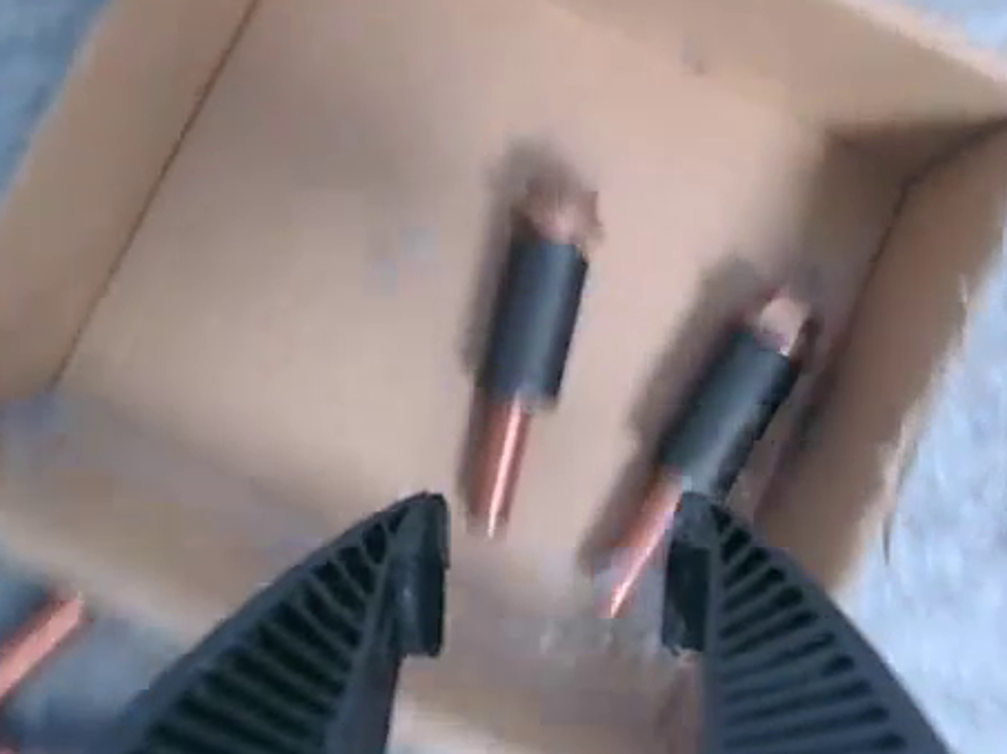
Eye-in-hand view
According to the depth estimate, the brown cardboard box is nine inches from the camera.
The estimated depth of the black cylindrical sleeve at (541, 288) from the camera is eight inches.
